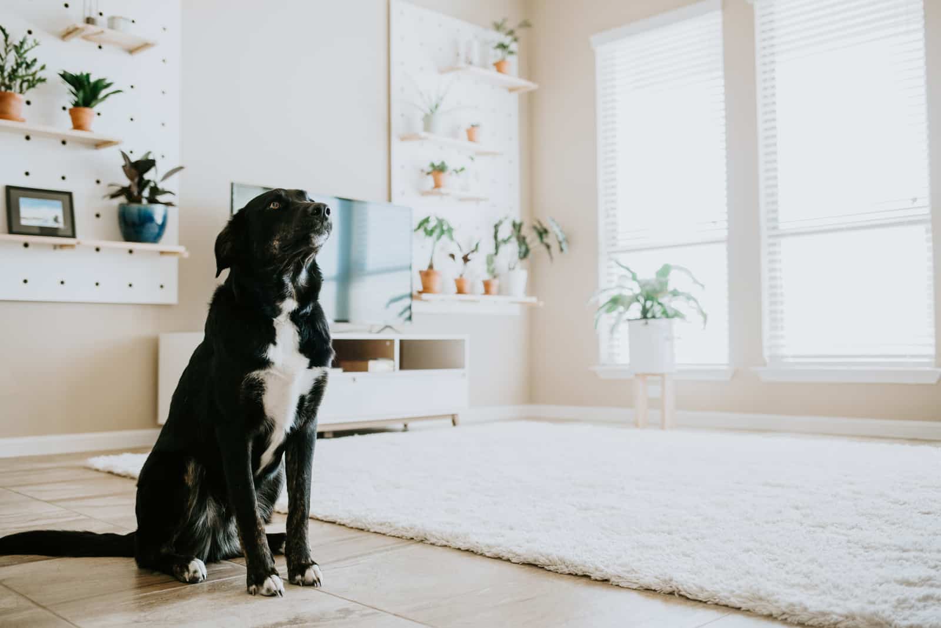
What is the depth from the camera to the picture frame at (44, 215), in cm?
350.0
